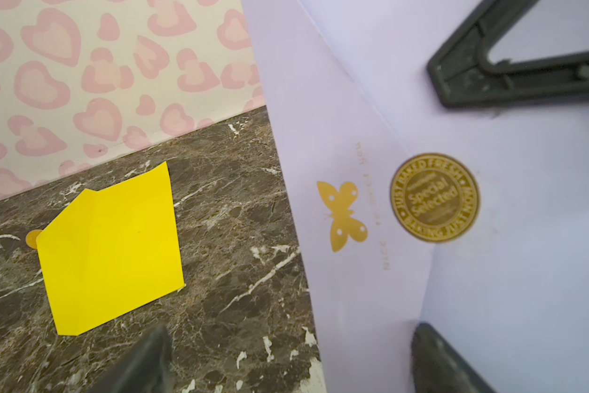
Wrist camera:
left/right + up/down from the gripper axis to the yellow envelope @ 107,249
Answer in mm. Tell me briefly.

Move 220 millimeters to the left and 177 millimeters down.

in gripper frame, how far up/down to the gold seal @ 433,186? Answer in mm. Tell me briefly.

Move the gripper 42 millimeters up.

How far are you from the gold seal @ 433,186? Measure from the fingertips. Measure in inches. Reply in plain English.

Straight-line range from the fingertips to the gold seal @ 433,186: 2.4 inches.

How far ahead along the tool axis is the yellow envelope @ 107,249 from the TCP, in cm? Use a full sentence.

Counting only the direction the gripper points, the yellow envelope @ 107,249 is ahead of the jaw tips by 23.8 centimeters.

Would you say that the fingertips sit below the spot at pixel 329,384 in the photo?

No.

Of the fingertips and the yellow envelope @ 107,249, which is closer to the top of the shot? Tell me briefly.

The yellow envelope @ 107,249 is nearer the top of the shot than the fingertips.

